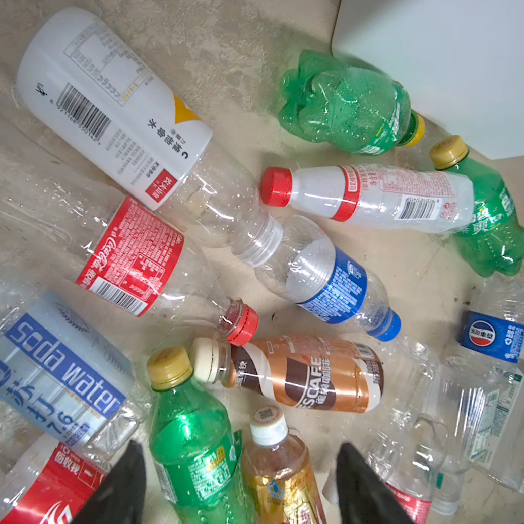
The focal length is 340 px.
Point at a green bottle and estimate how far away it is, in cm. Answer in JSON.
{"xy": [196, 448], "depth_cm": 23.1}
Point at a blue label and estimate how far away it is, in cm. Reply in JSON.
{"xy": [334, 306], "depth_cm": 27.4}
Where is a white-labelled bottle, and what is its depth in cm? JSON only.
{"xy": [378, 196], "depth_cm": 28.6}
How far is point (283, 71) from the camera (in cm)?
30.0
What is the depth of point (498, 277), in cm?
38.6
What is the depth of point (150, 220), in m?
0.213
